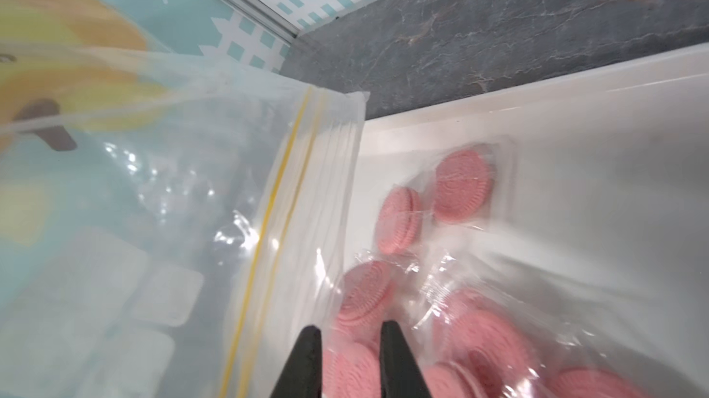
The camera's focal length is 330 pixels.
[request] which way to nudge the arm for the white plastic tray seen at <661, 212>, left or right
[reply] Right.
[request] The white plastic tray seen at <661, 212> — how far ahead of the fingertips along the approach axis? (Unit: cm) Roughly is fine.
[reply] 4 cm.
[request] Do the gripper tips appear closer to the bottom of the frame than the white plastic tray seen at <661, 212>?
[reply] Yes.
